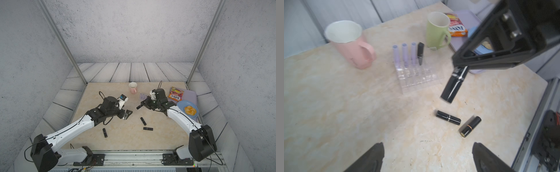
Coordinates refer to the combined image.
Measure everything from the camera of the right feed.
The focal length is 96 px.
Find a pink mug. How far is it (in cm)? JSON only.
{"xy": [351, 44], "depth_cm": 24.2}
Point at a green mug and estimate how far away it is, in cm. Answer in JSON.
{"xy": [436, 31], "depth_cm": 33.7}
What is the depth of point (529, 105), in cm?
37.2
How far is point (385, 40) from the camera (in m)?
0.40
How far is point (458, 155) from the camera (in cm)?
26.6
